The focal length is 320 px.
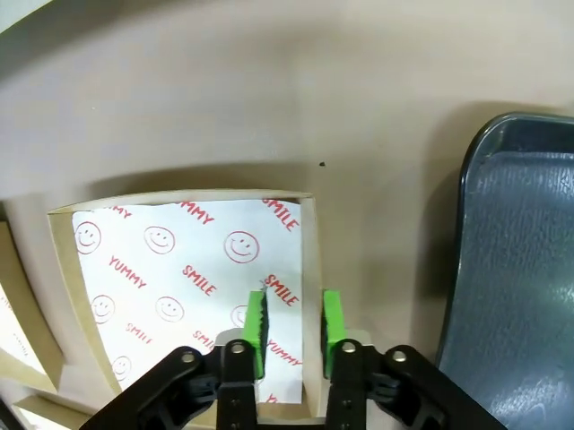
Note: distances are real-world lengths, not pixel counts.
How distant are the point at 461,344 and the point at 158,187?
0.642 feet

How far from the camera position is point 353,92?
0.136m

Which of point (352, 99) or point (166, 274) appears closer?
point (352, 99)

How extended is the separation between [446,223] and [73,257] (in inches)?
7.91

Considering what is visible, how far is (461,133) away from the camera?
137 mm

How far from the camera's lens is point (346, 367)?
91 millimetres

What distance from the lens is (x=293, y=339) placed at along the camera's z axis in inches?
7.05

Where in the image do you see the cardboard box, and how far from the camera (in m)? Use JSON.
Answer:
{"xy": [311, 243], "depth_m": 0.157}

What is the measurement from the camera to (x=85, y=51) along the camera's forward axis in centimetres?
13.3

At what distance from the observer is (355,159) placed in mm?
145

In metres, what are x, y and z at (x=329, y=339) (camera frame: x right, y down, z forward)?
(0.014, 0.040, 0.107)

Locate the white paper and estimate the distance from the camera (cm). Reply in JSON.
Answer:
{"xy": [180, 260], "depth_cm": 16.6}

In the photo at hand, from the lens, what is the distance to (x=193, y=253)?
0.538 feet

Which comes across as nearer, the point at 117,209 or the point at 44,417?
the point at 117,209

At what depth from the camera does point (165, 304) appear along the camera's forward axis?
0.177m

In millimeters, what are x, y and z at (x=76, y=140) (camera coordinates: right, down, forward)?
(-117, -46, 149)

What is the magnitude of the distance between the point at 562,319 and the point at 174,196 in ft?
0.854

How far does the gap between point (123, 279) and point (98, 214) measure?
0.041 meters
